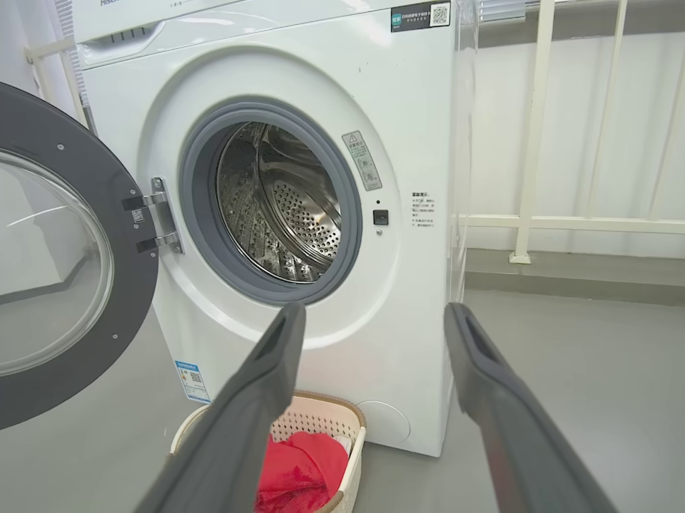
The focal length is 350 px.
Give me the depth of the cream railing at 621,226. Around 1188 millimeters.
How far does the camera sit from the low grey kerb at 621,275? Around 1157 millimeters.
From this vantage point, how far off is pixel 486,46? Around 1229 millimeters.
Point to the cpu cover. I can't find the cpu cover in this picture.
